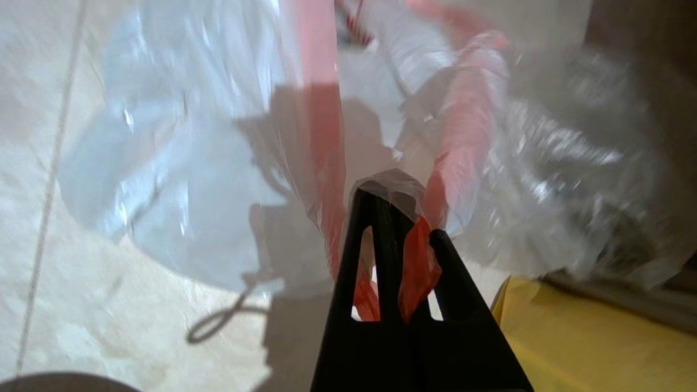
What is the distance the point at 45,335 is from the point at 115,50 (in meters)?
0.292

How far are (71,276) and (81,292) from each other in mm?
19

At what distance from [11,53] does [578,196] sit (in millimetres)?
546

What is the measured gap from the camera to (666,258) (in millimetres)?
342

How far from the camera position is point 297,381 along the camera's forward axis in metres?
0.441

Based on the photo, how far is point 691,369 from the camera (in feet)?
0.841

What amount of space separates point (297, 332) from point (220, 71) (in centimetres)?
26.8

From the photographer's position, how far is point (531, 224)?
35.7 cm

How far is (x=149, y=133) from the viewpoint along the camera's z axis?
14.55 inches

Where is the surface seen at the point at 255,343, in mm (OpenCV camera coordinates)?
(-98, 153, 433)

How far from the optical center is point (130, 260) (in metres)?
0.424

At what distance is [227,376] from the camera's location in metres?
0.430

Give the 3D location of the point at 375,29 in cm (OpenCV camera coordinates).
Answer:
(2.7, -17.2, 43.3)

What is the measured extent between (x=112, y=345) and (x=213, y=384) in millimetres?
108

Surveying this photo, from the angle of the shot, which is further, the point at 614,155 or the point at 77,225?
the point at 77,225

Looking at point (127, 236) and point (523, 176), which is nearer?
point (523, 176)

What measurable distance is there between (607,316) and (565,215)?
0.302 feet

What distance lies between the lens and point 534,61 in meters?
0.464

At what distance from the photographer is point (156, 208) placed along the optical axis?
37.9 cm

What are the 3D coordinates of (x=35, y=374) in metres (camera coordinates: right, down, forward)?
(-0.309, 0.176, 0.407)

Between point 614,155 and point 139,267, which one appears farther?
point 139,267
